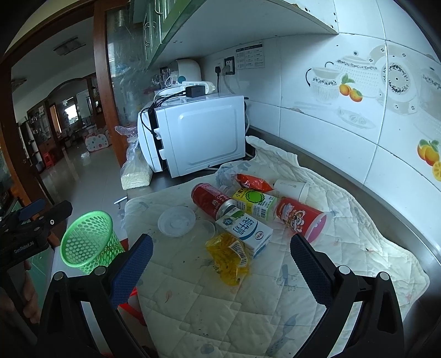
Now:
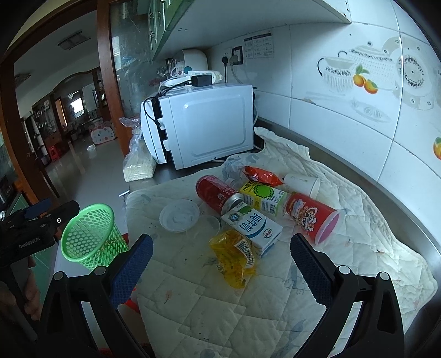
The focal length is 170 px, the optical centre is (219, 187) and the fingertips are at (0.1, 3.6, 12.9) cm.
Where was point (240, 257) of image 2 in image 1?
[234, 257]
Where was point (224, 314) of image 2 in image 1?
[221, 311]
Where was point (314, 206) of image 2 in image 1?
[302, 209]
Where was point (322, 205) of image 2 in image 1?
[309, 208]
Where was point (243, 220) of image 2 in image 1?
[236, 224]
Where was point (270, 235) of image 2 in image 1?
[261, 236]
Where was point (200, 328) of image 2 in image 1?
[199, 324]
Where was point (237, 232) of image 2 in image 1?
[231, 235]
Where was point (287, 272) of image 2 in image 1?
[278, 271]
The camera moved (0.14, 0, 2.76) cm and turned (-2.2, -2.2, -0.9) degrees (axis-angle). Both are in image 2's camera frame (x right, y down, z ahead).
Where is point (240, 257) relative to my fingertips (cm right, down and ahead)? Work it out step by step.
Same point in image 1: (234, 257)
Lens distortion: small
Corrected for the turn = (234, 257) rotated by (2.2, 2.2, 0.9) degrees = (239, 250)
Parallax in y = 250 - 257 = -7 px, too small to triangulate
Depth ≈ 24.0 cm
Right of the camera ≈ 3.1 cm
Down from the camera ≈ 10.6 cm
From the fingertips = (right, down, depth) - fingertips = (3.1, 10.6, 24.0) - (0.1, 3.6, 12.9) = (3.0, 7.0, 11.1) cm
Between the fingers? no
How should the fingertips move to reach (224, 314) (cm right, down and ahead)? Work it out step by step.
Same point in image 1: (221, 311)
Lens distortion: too large to triangulate
Depth ≈ 21.7 cm
Right of the camera ≈ 0.7 cm
Down from the camera ≈ 20.5 cm
From the fingertips = (right, down, depth) - fingertips = (0.7, 20.5, 21.7) - (0.1, 3.6, 12.9) = (0.6, 16.9, 8.8) cm
Between the fingers? no
